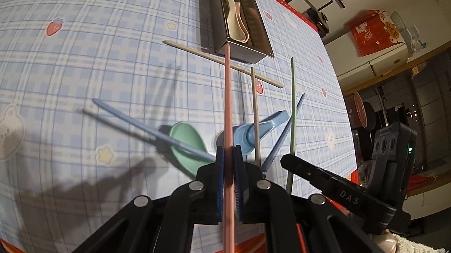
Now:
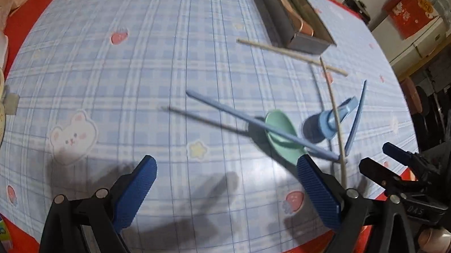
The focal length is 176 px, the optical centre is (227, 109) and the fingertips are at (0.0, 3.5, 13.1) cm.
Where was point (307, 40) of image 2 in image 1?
[242, 48]
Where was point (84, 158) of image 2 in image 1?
[15, 154]
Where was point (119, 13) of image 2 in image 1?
[61, 0]
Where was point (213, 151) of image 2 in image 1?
[119, 157]
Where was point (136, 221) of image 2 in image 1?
[56, 217]
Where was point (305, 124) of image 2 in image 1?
[220, 137]
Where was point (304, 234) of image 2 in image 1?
[214, 244]
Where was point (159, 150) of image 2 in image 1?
[72, 152]
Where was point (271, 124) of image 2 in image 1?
[177, 136]
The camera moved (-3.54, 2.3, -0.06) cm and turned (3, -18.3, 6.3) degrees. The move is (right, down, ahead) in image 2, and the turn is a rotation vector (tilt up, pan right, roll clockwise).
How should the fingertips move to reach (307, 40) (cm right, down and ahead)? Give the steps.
In image 1: (242, 48)
Lens distortion: too large to triangulate
Estimated depth ≈ 23.6 cm
Right of the camera ≈ 12.4 cm
Down from the camera ≈ -10.6 cm
Offset = (right, down, depth) − fingertips = (12.4, -10.6, 23.6) − (0.0, 3.5, 13.1) = (12.4, -14.1, 10.5) cm
Is that point where the fingertips would close? no
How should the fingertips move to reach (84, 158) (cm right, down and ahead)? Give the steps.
In image 1: (15, 154)
Lens distortion: too large to triangulate
Estimated depth ≈ 12.4 cm
Right of the camera ≈ -13.8 cm
Down from the camera ≈ 4.8 cm
Offset = (right, down, depth) − fingertips = (-13.8, 4.8, 12.4) − (0.0, 3.5, 13.1) = (-13.8, 1.3, -0.7) cm
Is that point where the fingertips would close? no
